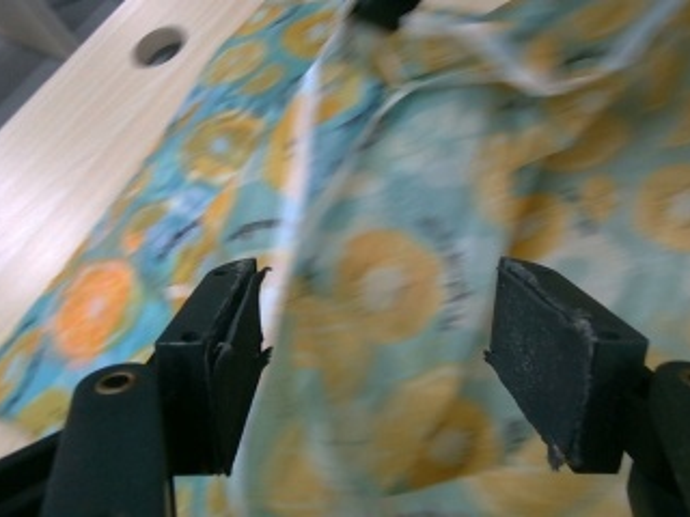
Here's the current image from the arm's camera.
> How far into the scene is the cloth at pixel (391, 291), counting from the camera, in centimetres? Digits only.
19.4
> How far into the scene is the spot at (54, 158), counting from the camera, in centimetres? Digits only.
36.7
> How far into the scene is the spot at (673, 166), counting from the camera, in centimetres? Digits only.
23.3
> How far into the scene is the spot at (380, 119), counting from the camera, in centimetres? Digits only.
21.8
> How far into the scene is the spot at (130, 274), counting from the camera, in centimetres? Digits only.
24.2
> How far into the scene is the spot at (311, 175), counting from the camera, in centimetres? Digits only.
23.5
